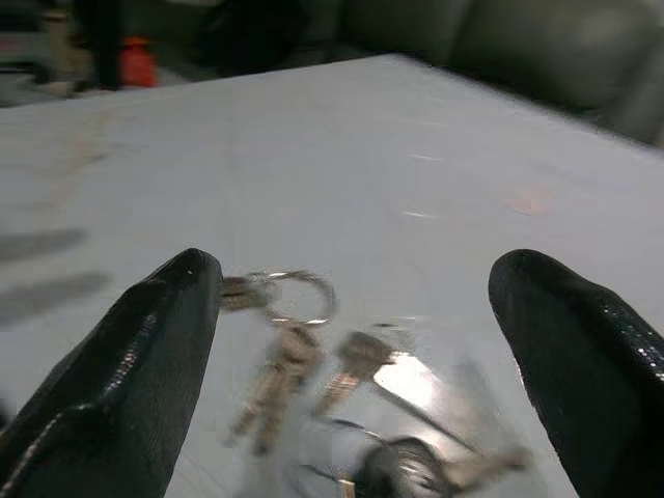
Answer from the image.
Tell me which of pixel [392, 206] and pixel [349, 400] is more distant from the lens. pixel [392, 206]
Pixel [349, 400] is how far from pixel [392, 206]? 18.1 centimeters
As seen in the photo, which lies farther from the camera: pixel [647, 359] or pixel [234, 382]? pixel [234, 382]
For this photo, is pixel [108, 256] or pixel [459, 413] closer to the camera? pixel [459, 413]
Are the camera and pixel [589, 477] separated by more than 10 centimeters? no
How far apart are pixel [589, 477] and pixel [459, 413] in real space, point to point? 11.9 centimeters
